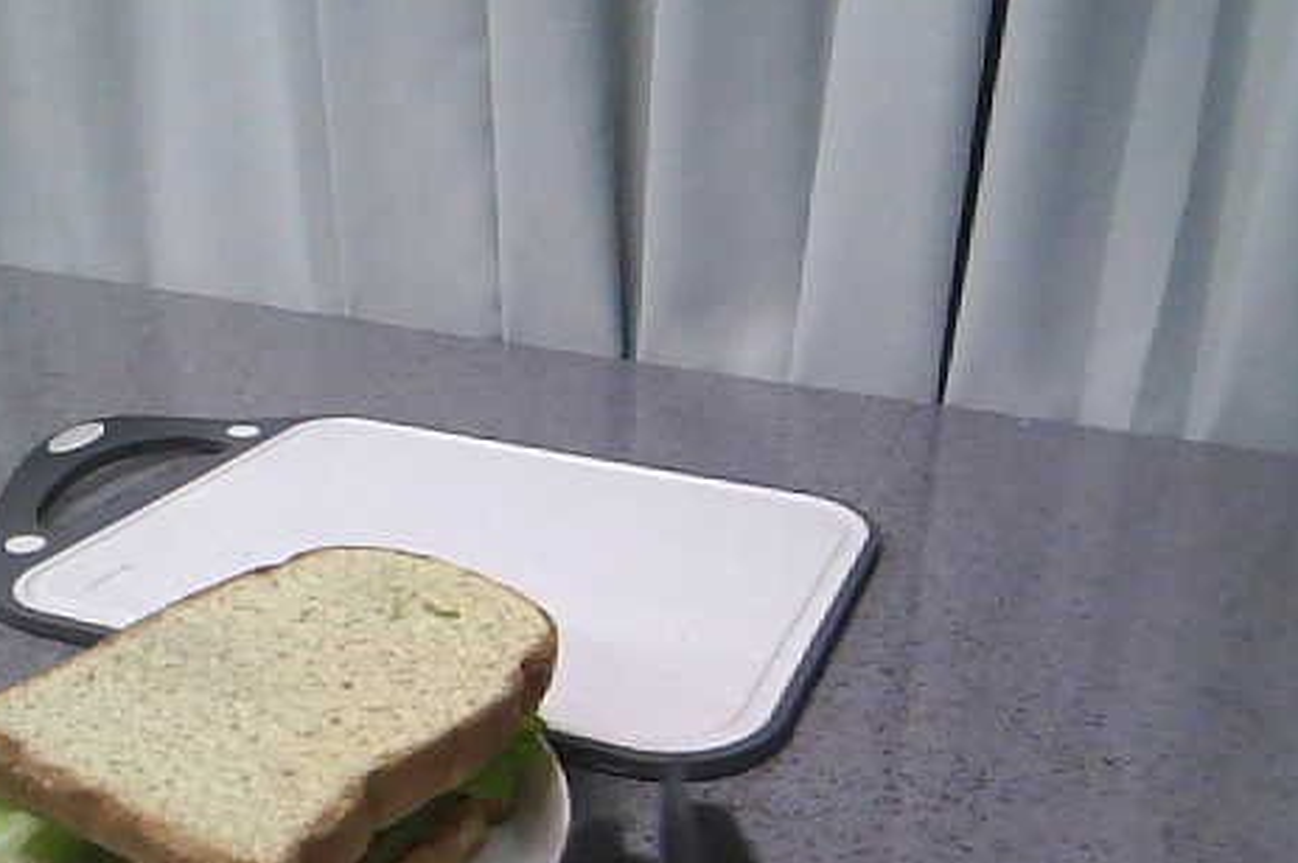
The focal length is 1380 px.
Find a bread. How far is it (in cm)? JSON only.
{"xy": [234, 741], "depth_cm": 34.5}
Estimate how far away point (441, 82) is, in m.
0.832
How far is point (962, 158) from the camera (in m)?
0.751
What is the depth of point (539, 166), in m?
0.828
